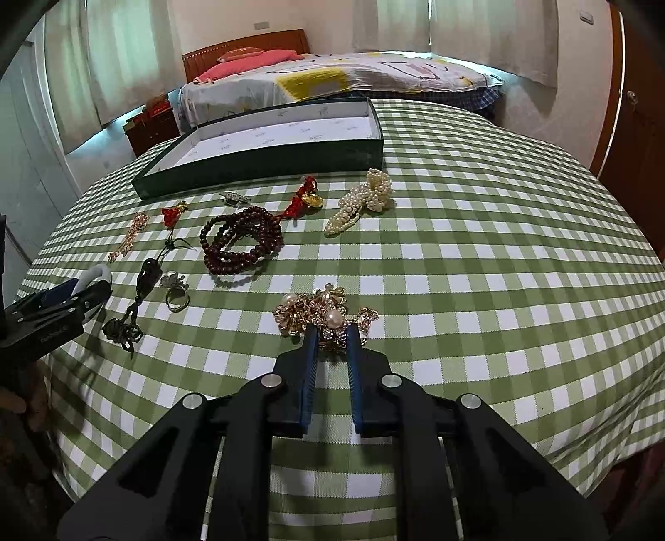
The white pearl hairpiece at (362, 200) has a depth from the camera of 20.0 cm.
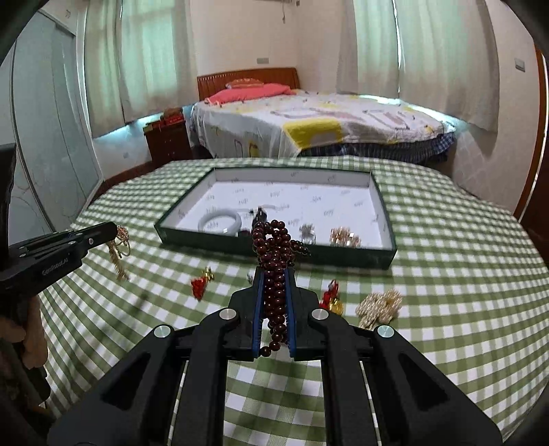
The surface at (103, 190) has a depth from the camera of 183.3 cm.
